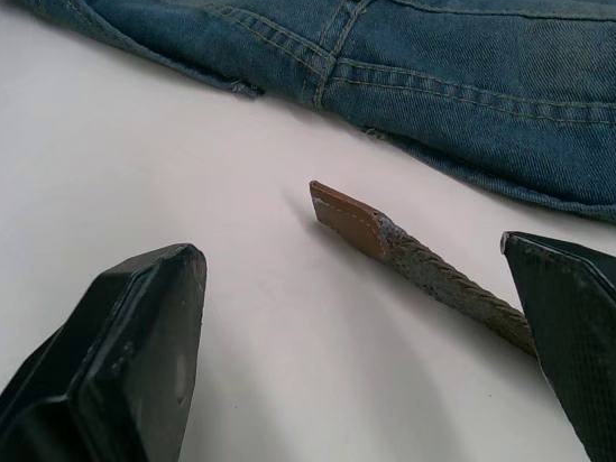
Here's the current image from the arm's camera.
Query: Estimate the distance from the camera to pixel (414, 58). (Unit: m)
Result: 0.200 m
Query: Estimate the distance from the camera to pixel (539, 119). (Unit: m)
Result: 0.188 m
Query: Estimate the distance from the camera to pixel (250, 419). (Unit: m)
Result: 0.134 m
